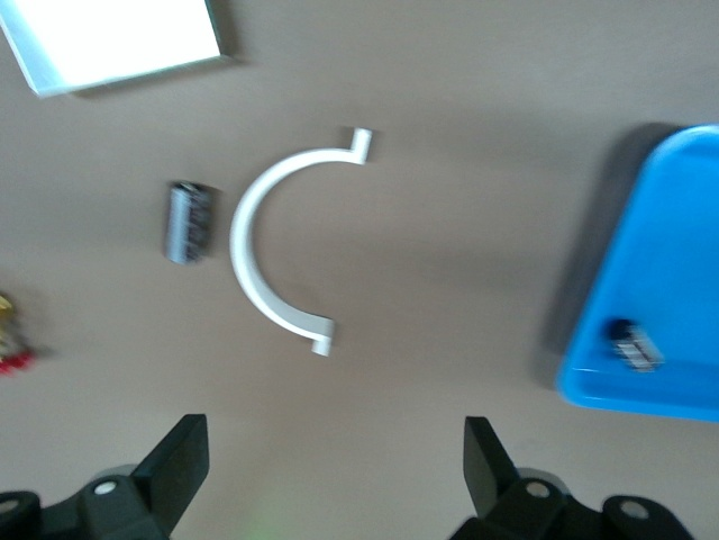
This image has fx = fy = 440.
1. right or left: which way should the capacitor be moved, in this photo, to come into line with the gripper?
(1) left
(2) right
(2) right
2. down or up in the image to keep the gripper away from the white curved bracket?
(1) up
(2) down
(2) down
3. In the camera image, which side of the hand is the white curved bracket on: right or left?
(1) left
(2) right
(1) left
